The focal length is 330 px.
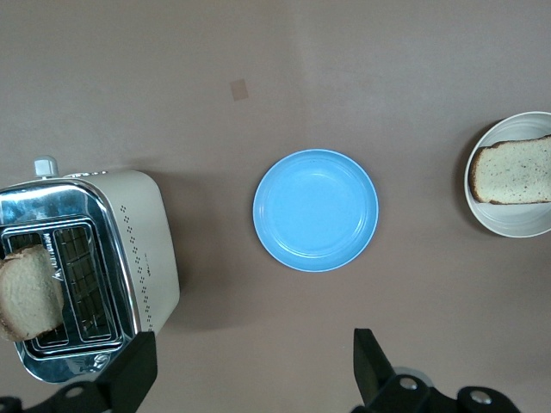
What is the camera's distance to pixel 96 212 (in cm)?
36.7

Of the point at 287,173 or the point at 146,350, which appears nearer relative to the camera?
the point at 146,350

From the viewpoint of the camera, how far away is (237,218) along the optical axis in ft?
1.826

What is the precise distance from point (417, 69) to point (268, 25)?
23.9 cm

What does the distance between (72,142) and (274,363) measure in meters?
0.511

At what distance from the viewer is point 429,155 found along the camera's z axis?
53.8 centimetres

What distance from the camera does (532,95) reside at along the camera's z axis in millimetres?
520

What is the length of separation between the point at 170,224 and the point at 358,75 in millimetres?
386

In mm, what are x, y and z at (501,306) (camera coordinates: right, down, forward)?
(394, 170, 583)

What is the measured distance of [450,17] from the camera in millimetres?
502

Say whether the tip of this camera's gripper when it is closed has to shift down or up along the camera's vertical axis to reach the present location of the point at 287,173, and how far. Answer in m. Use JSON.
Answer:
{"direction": "up", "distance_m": 0.121}

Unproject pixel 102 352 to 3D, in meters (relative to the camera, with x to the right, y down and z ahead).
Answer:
(-0.211, 0.171, 0.398)

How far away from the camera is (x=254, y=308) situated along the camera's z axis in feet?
1.920

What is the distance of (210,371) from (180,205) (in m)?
0.311

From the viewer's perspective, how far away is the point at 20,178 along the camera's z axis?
544mm

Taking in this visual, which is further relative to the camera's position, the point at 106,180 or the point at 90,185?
the point at 106,180

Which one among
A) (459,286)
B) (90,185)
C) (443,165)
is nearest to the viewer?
(90,185)

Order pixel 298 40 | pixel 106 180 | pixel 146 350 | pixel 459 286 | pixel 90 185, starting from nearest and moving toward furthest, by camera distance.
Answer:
pixel 146 350
pixel 90 185
pixel 106 180
pixel 298 40
pixel 459 286

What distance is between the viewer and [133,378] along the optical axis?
0.413 ft

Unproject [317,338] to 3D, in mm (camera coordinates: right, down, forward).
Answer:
(70, 230, 595)

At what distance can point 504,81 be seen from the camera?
0.517 meters

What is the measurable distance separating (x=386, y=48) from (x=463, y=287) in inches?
16.54

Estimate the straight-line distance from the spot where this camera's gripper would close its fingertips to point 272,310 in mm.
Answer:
436

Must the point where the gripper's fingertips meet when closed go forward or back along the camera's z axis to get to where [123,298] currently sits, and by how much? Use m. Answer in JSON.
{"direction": "forward", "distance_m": 0.226}

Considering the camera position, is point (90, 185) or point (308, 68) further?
point (308, 68)

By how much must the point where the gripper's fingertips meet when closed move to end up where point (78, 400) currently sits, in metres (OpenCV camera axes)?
(-0.049, -0.005, -0.066)

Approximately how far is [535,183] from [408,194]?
0.197m
